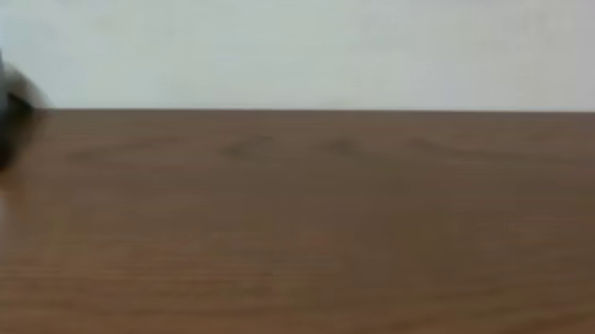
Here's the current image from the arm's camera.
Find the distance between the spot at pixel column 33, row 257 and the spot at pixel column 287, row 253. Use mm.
It's about 167 mm.
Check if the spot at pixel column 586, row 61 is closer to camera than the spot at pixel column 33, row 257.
no
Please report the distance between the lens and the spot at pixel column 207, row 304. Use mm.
Roughly 355 mm.
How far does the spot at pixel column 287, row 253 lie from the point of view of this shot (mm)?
406 mm, roughly.
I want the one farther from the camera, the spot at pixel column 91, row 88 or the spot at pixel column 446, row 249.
It would be the spot at pixel column 91, row 88.
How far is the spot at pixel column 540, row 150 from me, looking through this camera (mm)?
Roughly 566 mm from the viewpoint.
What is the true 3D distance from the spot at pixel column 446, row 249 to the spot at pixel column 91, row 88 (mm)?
Best guess: 362 mm.
